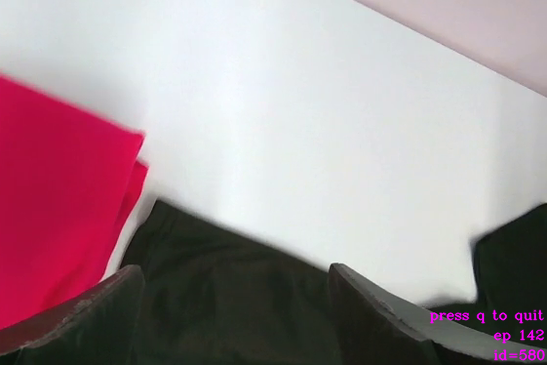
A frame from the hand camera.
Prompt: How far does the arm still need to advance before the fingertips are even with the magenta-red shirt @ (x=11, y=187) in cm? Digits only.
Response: 8.4

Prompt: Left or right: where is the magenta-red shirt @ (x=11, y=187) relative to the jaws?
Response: left

